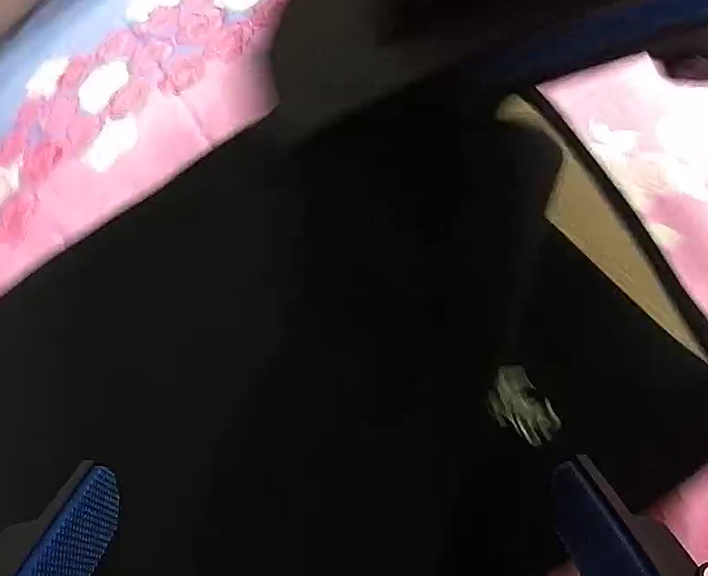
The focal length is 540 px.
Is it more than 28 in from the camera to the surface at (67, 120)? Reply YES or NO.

NO

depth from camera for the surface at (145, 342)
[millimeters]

approx. 200 mm

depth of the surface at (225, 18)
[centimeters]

approx. 29.4 cm

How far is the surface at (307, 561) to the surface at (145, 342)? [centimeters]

approx. 10.3 cm

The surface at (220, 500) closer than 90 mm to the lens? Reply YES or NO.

NO

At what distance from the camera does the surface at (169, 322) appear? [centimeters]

approx. 20.0 cm

